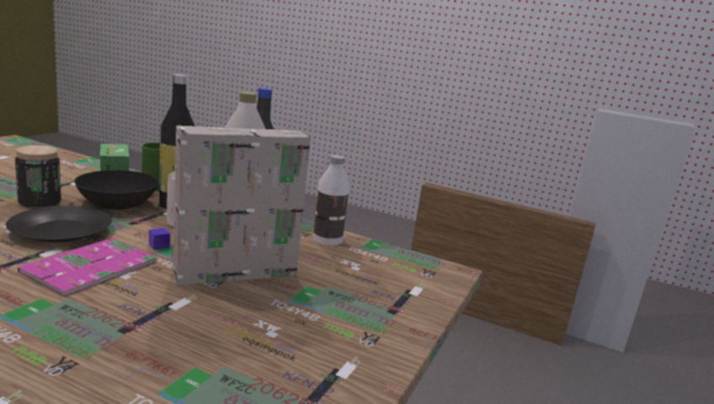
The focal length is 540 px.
Which is closer: the plate at 58,223, the bowl at 116,185?
the plate
Please tell me whether the book at 87,266 or the jar at 38,176 is farther from the camera.
the jar
How far into the scene is point 54,218, counting from the camera (meters)? No need to be exact.
approx. 1.10 metres
